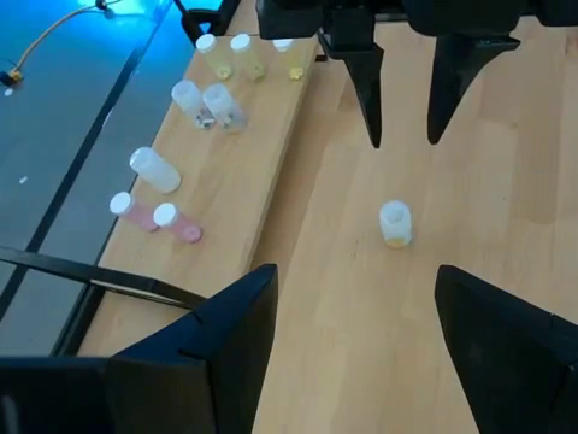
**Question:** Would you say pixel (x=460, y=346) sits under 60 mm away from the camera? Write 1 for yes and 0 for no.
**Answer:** 0

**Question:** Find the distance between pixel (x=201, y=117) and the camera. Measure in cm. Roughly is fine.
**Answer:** Its depth is about 53 cm.

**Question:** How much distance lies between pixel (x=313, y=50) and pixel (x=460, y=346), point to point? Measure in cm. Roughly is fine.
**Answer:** Estimated: 53 cm.

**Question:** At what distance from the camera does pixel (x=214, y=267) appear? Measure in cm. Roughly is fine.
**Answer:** Looks like 46 cm.

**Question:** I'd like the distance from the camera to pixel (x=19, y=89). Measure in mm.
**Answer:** Depth: 2437 mm.

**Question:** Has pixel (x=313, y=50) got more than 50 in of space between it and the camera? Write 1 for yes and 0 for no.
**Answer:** 0

